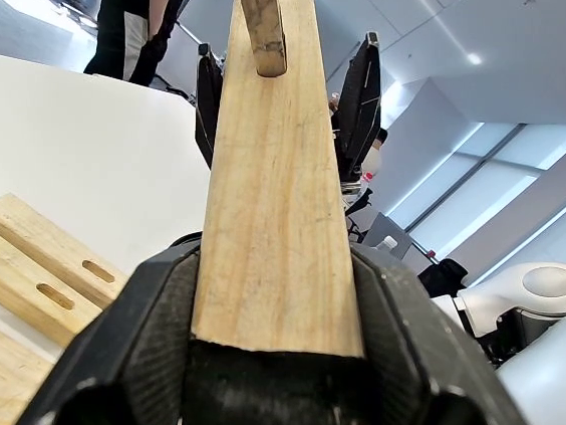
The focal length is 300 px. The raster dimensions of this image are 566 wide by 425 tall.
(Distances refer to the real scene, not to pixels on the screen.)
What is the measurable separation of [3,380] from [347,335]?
0.221 meters

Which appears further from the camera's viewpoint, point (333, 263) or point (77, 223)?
point (77, 223)

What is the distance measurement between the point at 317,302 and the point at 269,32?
9.9 cm

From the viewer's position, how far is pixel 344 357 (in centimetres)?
6.7

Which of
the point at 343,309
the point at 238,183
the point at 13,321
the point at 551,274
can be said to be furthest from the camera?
the point at 551,274

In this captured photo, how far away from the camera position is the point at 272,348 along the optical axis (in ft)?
0.226

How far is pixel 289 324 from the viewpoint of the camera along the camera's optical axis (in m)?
0.072

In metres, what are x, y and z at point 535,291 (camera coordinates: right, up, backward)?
(0.236, -0.074, -0.280)

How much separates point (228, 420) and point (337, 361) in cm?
2.7

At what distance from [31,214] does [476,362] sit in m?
0.372

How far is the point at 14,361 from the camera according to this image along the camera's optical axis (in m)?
0.185

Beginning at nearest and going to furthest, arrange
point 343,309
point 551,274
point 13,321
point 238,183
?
point 343,309
point 238,183
point 13,321
point 551,274

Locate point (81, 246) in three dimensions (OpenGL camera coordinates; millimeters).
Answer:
(-203, -35, -307)

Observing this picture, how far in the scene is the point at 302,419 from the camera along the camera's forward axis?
2.45 inches

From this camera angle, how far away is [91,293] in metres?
0.278

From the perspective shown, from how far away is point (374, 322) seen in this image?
6.5cm

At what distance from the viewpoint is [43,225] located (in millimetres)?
296

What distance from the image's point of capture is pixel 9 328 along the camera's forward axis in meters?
0.205

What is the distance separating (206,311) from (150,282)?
0.016 metres

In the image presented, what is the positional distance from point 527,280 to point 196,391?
0.340 meters

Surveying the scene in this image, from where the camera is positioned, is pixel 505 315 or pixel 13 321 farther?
pixel 505 315

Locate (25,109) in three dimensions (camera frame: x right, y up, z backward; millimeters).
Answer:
(-384, 153, -465)

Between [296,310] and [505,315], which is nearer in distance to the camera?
[296,310]
